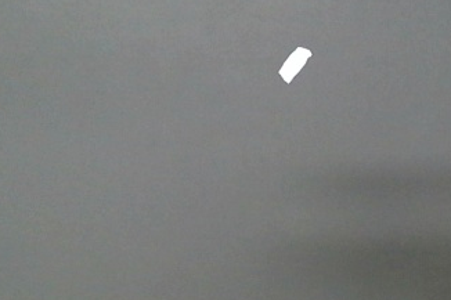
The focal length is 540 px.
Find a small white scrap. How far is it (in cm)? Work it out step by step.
Location: (298, 60)
Edge pixels: (282, 77), (306, 50)
Size in the image = sqrt((306 - 282)^2 + (77 - 50)^2) = 36 px
Physical size ≈ 3.8 cm
Distance = focal length * physical size / size in the image = 540 * 3.8 / 36 = 57.0 cm
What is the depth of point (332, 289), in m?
0.651
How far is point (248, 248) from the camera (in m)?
0.640
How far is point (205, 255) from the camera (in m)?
0.647
